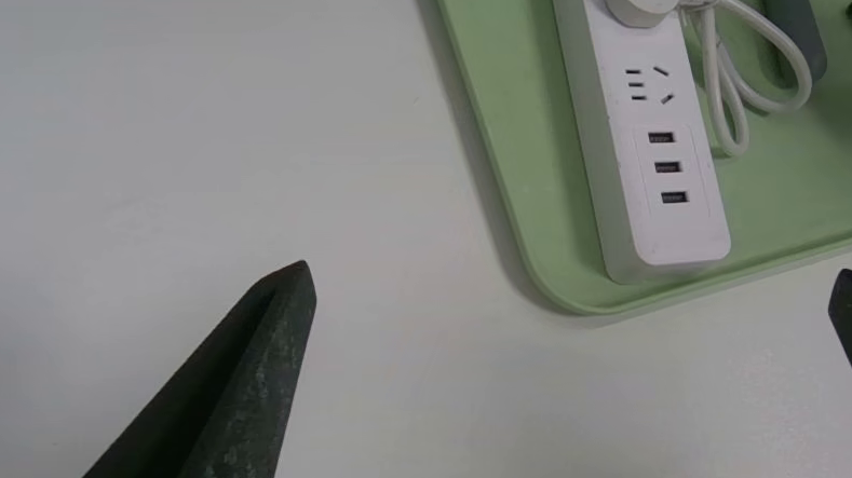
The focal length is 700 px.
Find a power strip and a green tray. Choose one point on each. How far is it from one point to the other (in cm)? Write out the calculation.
Power strip: pixel (644, 140), depth ≈ 30.1 cm
Green tray: pixel (850, 176), depth ≈ 37.3 cm
Difference in the image plane ≈ 12.5 cm
Depth difference = 37.3 - 30.1 = 7.2 cm
Straight-line distance = sqrt(difference in the image plane^2 + depth difference^2) = sqrt(12.5^2 + 7.2^2) = 14.4 cm
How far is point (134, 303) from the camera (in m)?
0.256
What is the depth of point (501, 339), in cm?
29.6
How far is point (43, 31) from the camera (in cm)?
26.8
